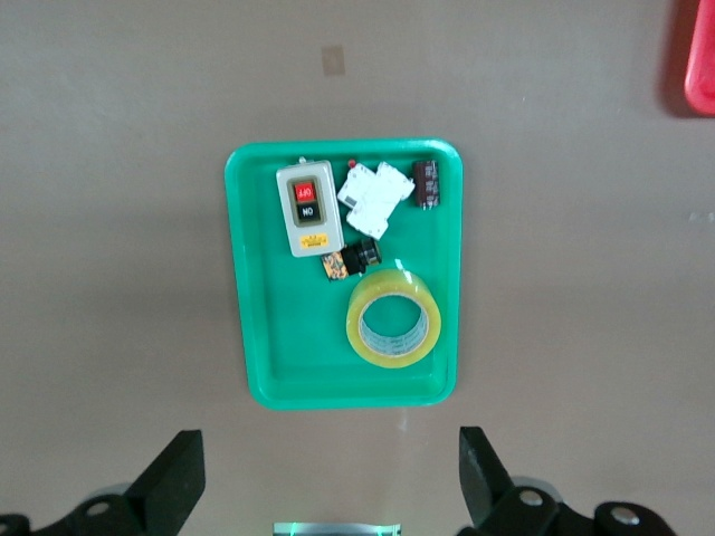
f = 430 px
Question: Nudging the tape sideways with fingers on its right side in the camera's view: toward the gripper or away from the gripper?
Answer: toward the gripper

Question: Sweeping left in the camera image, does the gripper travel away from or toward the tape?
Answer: away from

